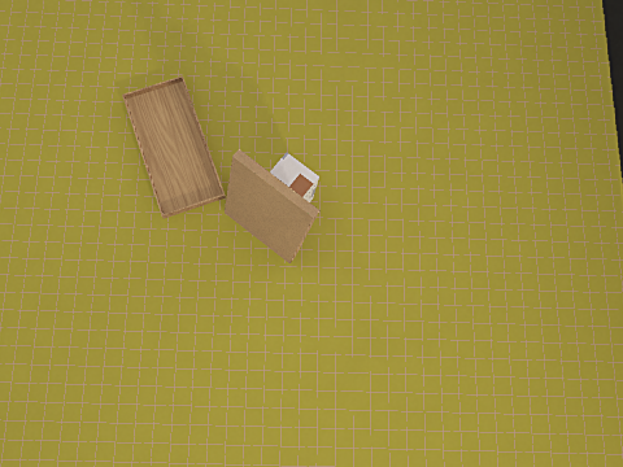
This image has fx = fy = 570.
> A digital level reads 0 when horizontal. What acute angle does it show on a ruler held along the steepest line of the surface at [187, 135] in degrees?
0
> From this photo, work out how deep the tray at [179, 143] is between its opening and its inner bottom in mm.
9
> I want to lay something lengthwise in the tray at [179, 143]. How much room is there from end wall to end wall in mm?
149
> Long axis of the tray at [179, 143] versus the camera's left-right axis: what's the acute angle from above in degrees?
69
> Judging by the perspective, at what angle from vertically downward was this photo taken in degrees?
13
